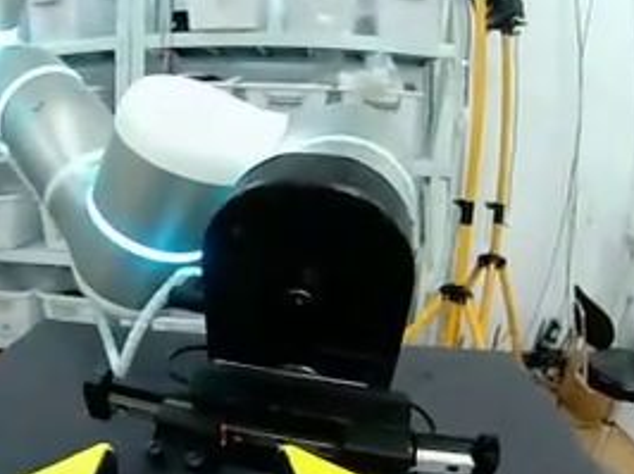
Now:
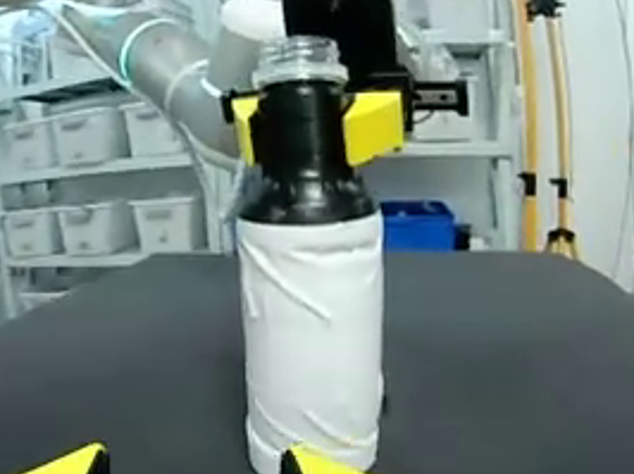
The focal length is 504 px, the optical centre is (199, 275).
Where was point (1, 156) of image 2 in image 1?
out of view
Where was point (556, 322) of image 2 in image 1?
out of view
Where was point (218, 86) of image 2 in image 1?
[109, 221]
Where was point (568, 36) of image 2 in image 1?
[523, 56]
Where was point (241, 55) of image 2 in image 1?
[143, 182]
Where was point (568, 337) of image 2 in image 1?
out of view
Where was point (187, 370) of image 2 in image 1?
out of view
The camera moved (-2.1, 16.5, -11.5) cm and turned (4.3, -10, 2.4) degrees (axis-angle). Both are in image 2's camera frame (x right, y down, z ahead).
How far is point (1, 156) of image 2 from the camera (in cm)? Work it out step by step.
Same point in image 1: out of view, so can't triangulate
Estimated depth ≈ 240.3 cm
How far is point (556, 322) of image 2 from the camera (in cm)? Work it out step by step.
Same point in image 1: out of view, so can't triangulate
Estimated depth ≈ 37.4 cm
